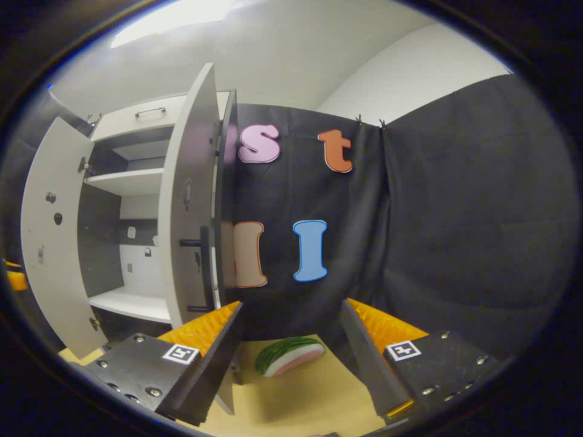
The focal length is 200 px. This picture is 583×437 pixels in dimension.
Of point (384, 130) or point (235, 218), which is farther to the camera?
point (384, 130)

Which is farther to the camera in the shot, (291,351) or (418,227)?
(418,227)

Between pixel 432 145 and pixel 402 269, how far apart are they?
737mm

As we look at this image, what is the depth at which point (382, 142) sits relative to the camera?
104.8 centimetres

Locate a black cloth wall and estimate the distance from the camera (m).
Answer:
(448,230), 0.649 m

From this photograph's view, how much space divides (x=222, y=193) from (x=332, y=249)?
2.136ft

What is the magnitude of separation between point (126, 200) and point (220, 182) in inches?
22.54

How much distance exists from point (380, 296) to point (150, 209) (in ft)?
4.225

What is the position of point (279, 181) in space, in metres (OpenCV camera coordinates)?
(-0.058, -0.194, 0.888)

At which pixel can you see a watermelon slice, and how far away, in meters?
(289, 355), 0.554 meters

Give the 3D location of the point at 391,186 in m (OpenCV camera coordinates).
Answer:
(0.573, -0.211, 1.002)

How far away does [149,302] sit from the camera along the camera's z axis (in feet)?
1.745

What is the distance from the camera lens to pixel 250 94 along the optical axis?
6.426 ft

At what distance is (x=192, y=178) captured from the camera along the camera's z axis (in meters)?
0.276

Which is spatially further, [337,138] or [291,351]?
[337,138]

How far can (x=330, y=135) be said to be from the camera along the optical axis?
0.972 metres

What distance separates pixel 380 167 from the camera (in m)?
1.013

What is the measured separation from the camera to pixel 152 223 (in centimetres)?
66.7

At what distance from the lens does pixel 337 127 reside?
100.0 cm
